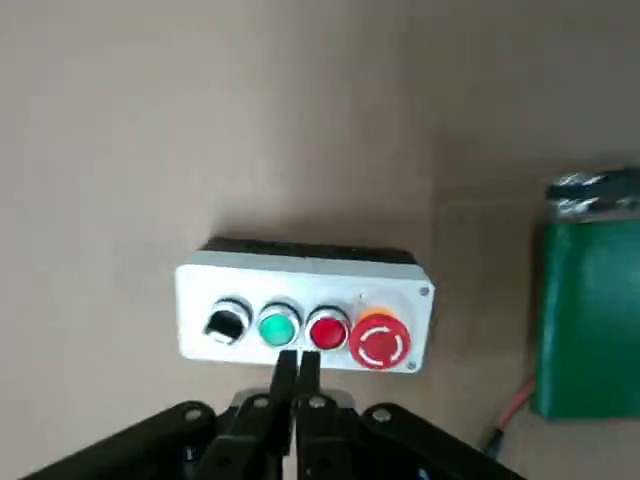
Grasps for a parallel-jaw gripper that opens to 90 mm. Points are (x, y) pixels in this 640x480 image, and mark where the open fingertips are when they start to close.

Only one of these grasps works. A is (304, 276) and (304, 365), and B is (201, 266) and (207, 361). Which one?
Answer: A

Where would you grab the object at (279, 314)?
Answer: [[305, 353], [307, 289]]

